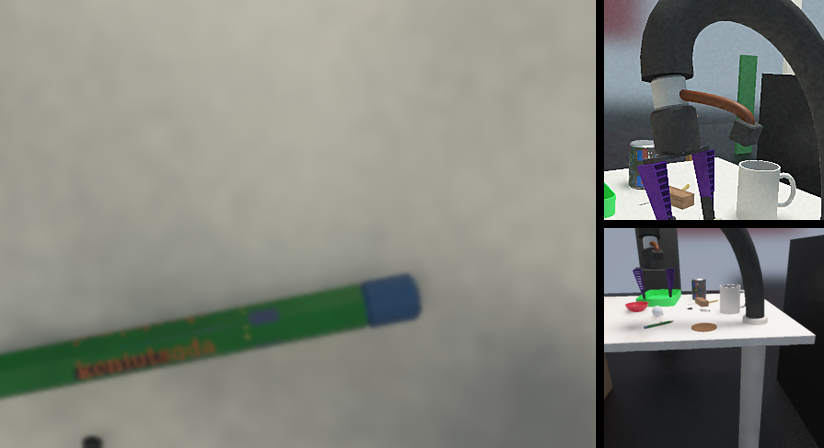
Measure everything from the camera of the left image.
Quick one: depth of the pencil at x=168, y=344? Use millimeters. 216mm
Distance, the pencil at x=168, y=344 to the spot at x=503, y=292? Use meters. 0.072m
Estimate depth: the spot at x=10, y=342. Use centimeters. 22.2cm
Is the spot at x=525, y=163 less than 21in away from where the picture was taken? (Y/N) Y
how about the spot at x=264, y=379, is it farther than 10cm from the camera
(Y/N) Y
